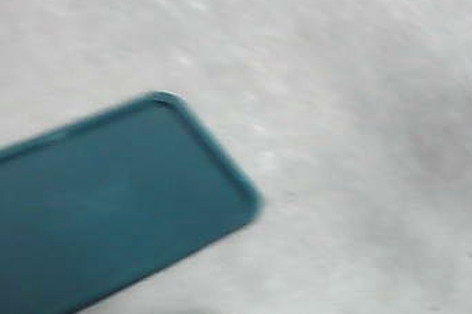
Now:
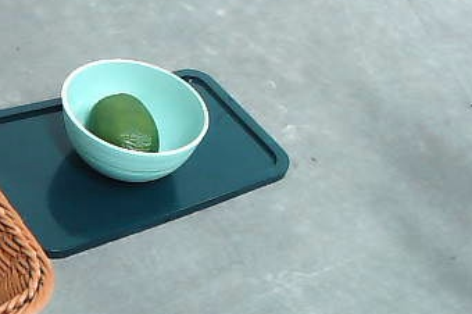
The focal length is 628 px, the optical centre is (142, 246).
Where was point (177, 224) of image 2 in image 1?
[136, 290]
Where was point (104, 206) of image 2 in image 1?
[59, 277]
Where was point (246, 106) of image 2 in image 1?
[221, 130]
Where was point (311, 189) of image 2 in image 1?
[285, 232]
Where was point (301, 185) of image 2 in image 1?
[275, 229]
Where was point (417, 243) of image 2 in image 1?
[396, 292]
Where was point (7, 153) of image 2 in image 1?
out of view
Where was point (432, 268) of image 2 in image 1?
out of view
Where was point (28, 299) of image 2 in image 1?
out of view
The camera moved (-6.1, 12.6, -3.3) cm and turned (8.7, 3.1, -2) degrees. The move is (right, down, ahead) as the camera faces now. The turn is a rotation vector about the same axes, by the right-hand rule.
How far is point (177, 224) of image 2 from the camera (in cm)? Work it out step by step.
Same point in image 1: (136, 290)
Lens distortion: small
With the camera's turn undone = (136, 290) rotated by (-8.7, -3.1, 2) degrees = (98, 387)
Shift in y = 387 - 224 = 163 px
Pixels from centre = 387 - 246 = 141 px
Depth = (focal length * move down - pixels from centre * move ahead) / shift = (628 * 12.6 - 141 * (-3.3)) / 163 = (7912.8 - (-465.3)) / 163 = 8378.1 / 163 = 51.4 cm
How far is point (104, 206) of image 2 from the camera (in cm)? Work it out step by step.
Same point in image 1: (59, 277)
Lens distortion: small
With the camera's turn undone = (59, 277) rotated by (-8.7, -3.1, 2) degrees = (19, 371)
Shift in y = 371 - 206 = 165 px
Pixels from centre = 371 - 246 = 125 px
Depth = (focal length * move down - pixels from centre * move ahead) / shift = (628 * 12.6 - 125 * (-3.3)) / 165 = (7912.8 - (-412.5)) / 165 = 8325.3 / 165 = 50.5 cm
